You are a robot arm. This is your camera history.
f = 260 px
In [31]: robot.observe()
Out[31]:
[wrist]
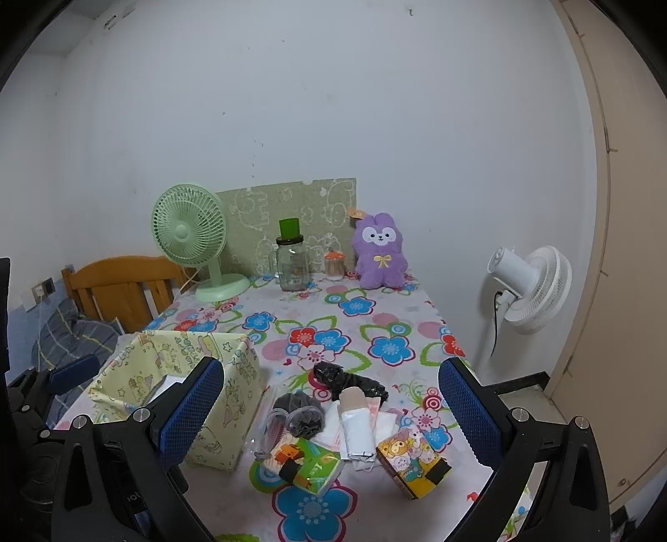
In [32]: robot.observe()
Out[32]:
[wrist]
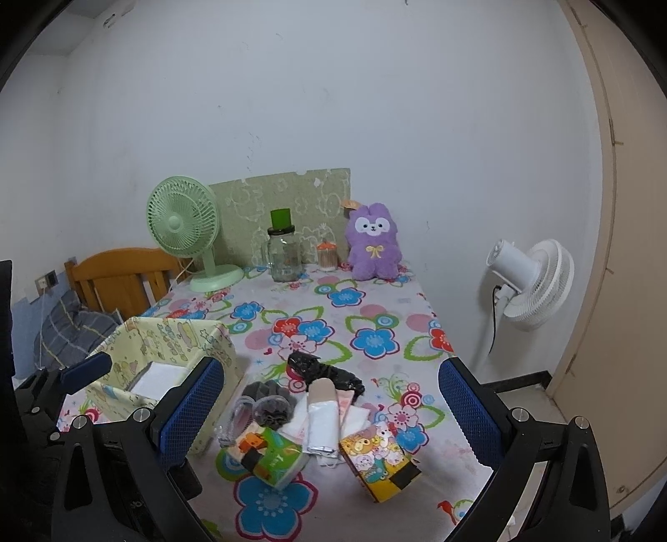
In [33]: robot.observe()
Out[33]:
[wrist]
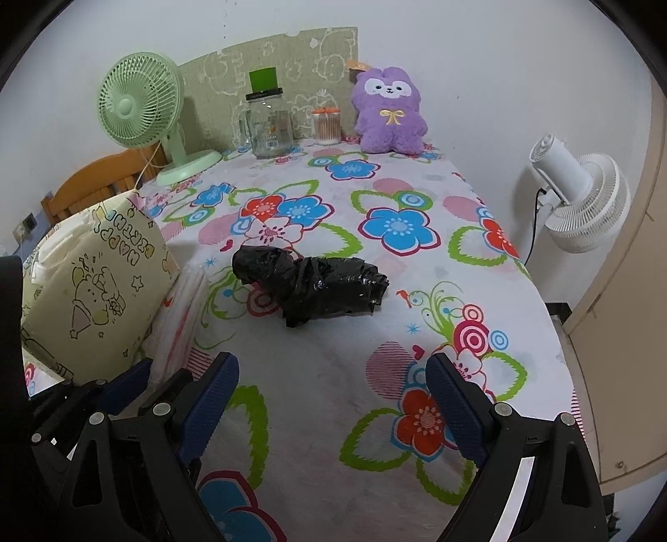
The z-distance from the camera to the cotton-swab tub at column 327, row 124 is 45.2 centimetres.
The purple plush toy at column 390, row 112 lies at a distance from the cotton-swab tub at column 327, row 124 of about 13.6 centimetres.
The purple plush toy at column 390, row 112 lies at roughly 38.0 centimetres from the camera.
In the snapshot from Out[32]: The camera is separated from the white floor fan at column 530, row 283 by 56.5 centimetres.
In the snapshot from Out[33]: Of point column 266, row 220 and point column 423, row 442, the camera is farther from point column 266, row 220.
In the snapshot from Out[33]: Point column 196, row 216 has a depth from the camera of 31.4 centimetres.
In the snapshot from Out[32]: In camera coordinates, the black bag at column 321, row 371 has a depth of 32.7 centimetres.
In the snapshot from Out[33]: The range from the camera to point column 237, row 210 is 30.4 centimetres.
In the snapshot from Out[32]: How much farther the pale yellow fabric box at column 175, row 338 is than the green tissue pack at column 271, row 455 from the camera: 12.8 centimetres.
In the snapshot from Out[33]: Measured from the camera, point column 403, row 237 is 23.7 centimetres away.
